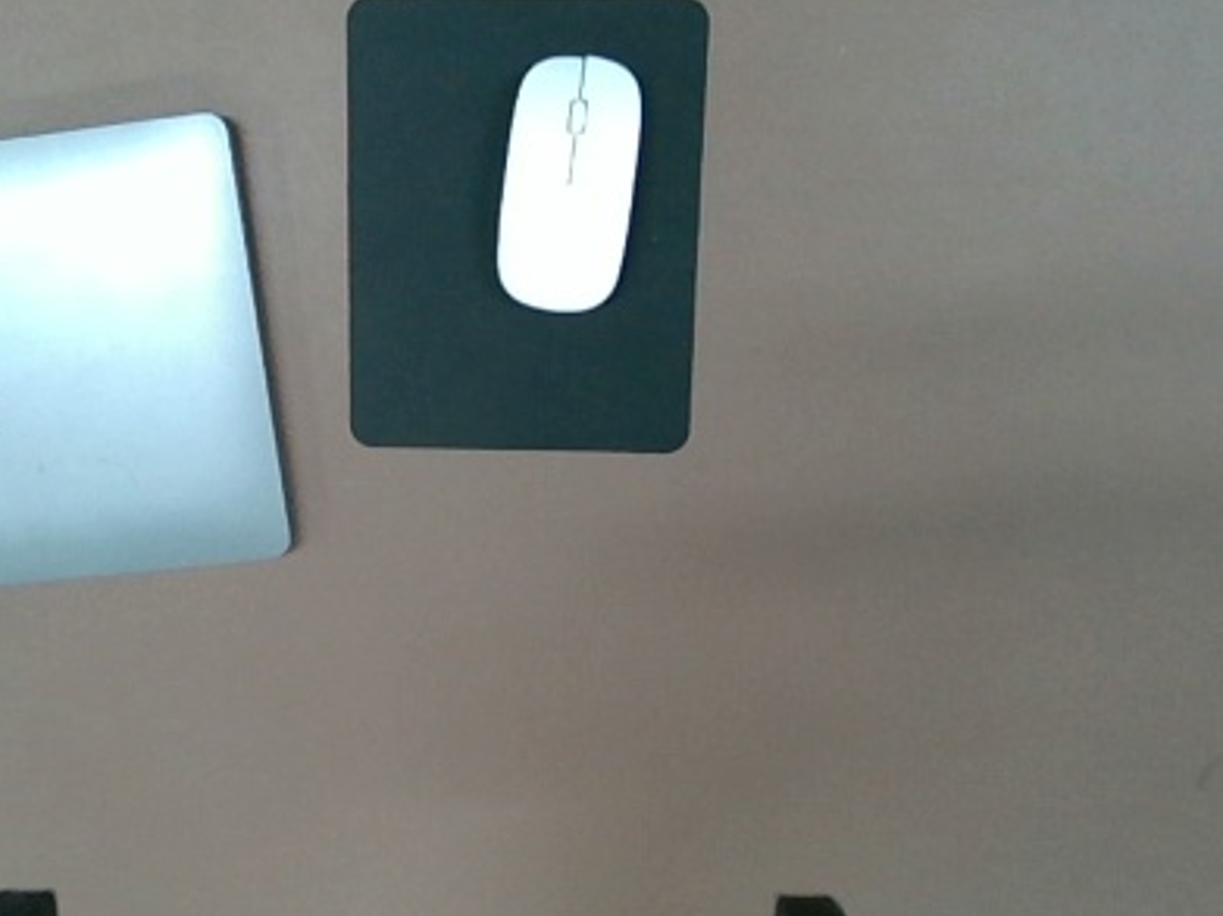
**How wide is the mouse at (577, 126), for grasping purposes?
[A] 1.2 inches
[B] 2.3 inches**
B

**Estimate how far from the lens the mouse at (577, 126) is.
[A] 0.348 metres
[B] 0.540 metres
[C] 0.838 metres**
B

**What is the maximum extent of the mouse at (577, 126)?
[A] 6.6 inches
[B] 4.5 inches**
B

